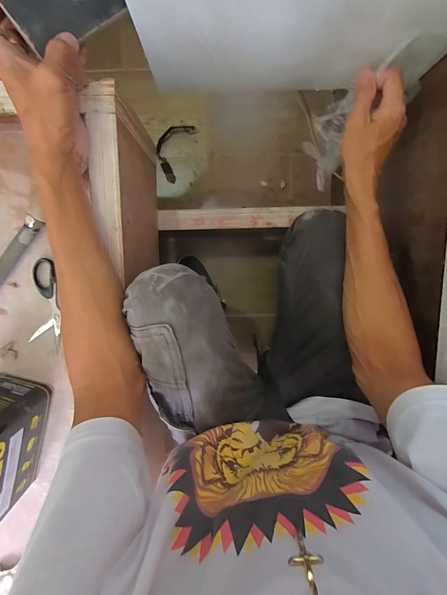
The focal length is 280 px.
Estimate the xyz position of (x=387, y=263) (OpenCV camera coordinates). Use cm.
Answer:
(20.5, -4.2, 36.0)

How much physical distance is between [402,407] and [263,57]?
0.428 m

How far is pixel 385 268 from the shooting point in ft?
1.182

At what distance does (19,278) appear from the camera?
0.385m

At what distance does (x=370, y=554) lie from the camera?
6.83 inches

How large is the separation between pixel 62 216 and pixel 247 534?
1.051 feet

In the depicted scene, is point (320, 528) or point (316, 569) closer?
point (316, 569)

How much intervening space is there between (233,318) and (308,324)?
30.8cm

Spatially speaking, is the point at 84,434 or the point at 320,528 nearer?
the point at 320,528

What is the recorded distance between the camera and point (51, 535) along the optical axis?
0.183 meters

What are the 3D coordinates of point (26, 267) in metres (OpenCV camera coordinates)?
(-0.267, -0.041, 0.380)

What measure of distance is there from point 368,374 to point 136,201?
38.4 centimetres

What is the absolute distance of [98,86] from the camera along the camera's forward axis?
0.314 m

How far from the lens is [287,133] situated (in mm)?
699

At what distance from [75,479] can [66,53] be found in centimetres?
37.3

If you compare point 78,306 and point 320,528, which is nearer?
point 320,528

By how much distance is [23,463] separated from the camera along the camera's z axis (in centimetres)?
37.5

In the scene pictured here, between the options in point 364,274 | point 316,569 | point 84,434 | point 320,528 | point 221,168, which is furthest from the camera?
point 221,168

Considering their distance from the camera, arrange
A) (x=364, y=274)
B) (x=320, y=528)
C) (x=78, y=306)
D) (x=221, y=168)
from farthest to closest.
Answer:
1. (x=221, y=168)
2. (x=364, y=274)
3. (x=78, y=306)
4. (x=320, y=528)

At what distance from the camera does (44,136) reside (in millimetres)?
265

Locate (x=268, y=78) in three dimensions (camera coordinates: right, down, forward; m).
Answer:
(0.060, -0.294, 0.384)

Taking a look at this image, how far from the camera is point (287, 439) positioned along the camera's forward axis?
344mm

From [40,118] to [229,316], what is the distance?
0.557m
